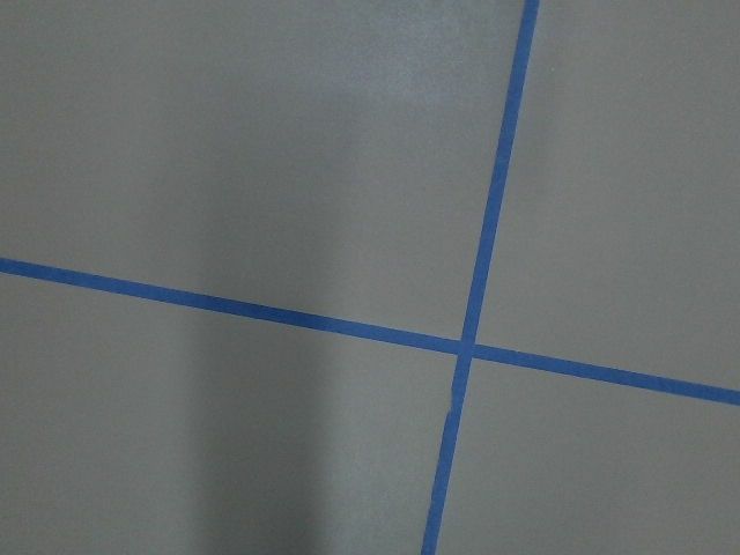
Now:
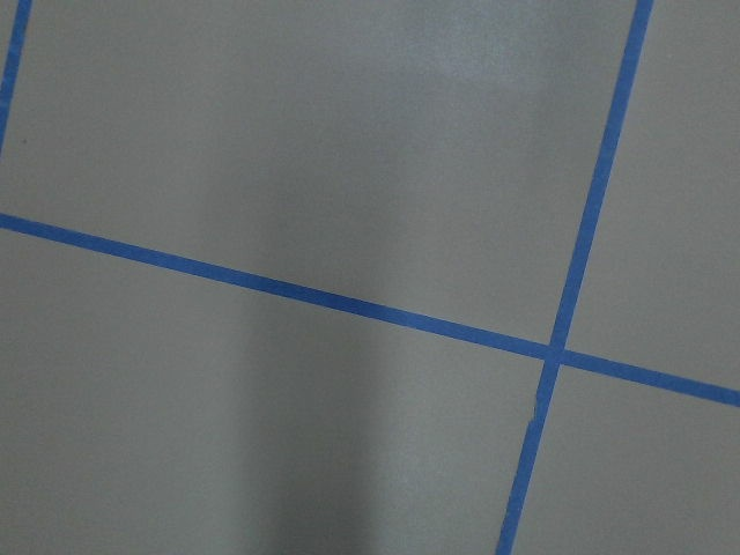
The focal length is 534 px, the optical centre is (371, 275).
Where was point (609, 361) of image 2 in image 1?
[516, 352]
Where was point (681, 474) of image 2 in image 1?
[587, 452]
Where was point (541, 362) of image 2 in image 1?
[455, 357]
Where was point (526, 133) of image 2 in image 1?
[428, 145]
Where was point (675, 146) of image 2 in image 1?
[563, 151]
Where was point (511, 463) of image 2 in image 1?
[433, 453]
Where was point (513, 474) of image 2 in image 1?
[435, 464]
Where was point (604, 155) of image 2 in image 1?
[499, 162]
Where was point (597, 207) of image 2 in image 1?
[496, 210]
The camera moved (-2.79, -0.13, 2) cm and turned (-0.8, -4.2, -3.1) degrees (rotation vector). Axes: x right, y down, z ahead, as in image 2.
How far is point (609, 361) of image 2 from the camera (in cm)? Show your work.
Match in image 1: (516, 352)
Lens distortion: small
Corrected for the turn = (516, 352) rotated by (0.8, 4.2, 3.1) degrees = (554, 355)
Shift in x = 554 - 609 = -55 px
Pixels from centre = 554 - 371 = 183 px
Depth = (focal length × move right - pixels from centre × move ahead) / shift = (534 × (-2.79) - 183 × 2) / (-55) = (-1489.86 - 366) / (-55) = -1855.86 / (-55) = 33.7 cm
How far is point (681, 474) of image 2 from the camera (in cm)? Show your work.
Match in image 1: (587, 452)
Lens distortion: small
Corrected for the turn = (587, 452) rotated by (0.8, 4.2, 3.1) degrees = (623, 462)
Shift in x = 623 - 681 = -58 px
Pixels from centre = 623 - 371 = 252 px
Depth = (focal length × move right - pixels from centre × move ahead) / shift = (534 × (-2.79) - 252 × 2) / (-58) = (-1489.86 - 504) / (-58) = -1993.86 / (-58) = 34.4 cm
